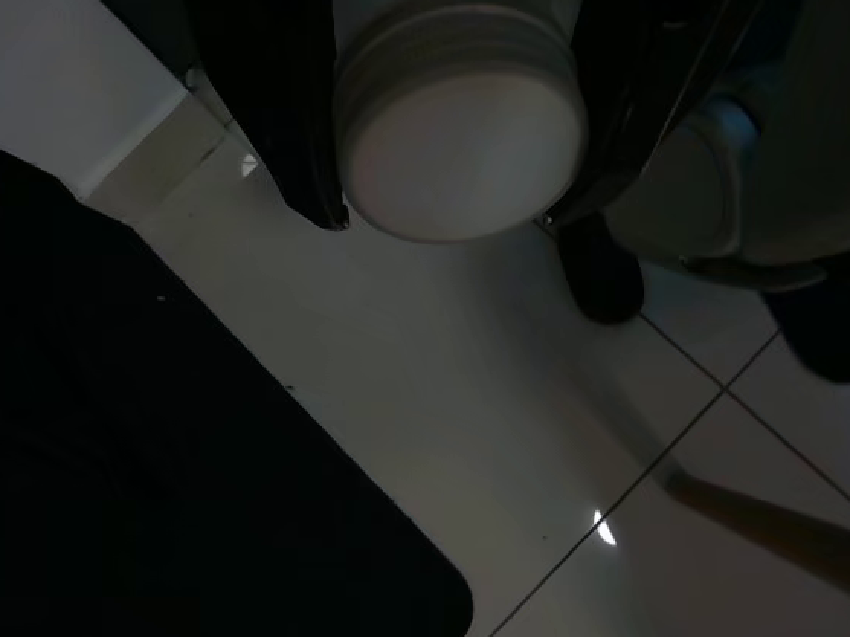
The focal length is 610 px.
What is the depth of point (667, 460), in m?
0.586
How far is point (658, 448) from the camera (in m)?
0.588
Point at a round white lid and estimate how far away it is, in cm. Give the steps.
Position in the image: (457, 129)
Opposite edges: (337, 124), (584, 107)
Span in the image = sqrt((584 - 337)^2 + (124 - 107)^2) = 248 px
Real span: about 3.0 cm
Depth = focal length * real span / span in the image = 610 * 3.0 / 248 = 7.4 cm
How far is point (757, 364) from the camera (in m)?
0.586
